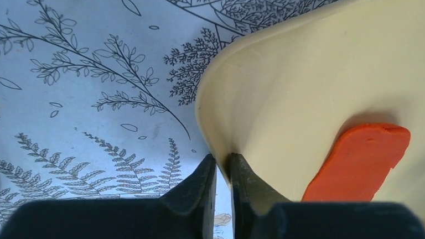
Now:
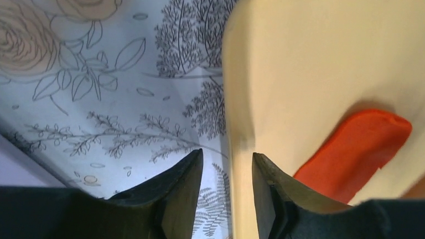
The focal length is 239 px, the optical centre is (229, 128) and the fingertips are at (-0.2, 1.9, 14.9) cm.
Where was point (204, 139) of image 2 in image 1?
[174, 101]
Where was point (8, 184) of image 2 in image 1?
out of view
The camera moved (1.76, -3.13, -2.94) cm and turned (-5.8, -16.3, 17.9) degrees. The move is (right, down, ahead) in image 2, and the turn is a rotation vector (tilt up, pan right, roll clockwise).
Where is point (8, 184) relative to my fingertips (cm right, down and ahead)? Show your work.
Match in image 1: out of view, so can't triangulate
Depth ~ 13.8 cm
Right of the camera ~ -13.0 cm
Down from the camera ~ 3.3 cm
Offset = (right, down, depth) - fingertips = (-13.0, 3.3, 13.8) - (-0.2, 1.9, 14.9) = (-12.8, 1.4, -1.1) cm
Between the fingers? no
